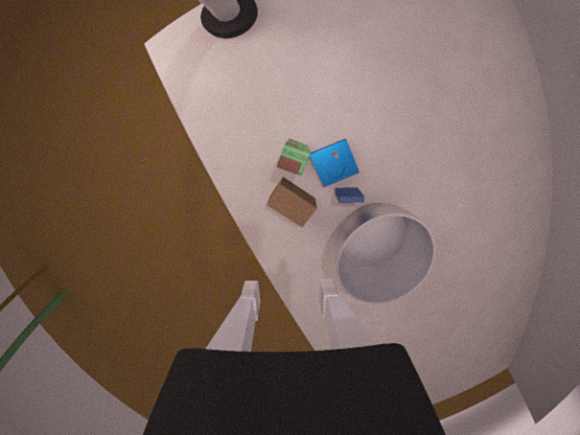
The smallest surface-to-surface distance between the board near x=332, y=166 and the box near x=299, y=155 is 0.5 cm.
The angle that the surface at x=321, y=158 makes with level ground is 0°.
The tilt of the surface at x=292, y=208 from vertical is 90°.
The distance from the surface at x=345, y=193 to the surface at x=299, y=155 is 11.8 cm.
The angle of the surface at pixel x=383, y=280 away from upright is 11°.
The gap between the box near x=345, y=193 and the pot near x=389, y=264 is 1.2 cm.
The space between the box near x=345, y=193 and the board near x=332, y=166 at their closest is 1.1 cm.
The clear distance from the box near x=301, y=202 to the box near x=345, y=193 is 3.4 cm.
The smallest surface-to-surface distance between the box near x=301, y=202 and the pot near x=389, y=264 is 5.2 cm.
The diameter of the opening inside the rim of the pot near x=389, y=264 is 15.7 cm.
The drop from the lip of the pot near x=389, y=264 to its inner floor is 8.7 cm.
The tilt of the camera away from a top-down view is 23°.
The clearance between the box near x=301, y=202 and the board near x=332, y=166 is 2.5 cm.
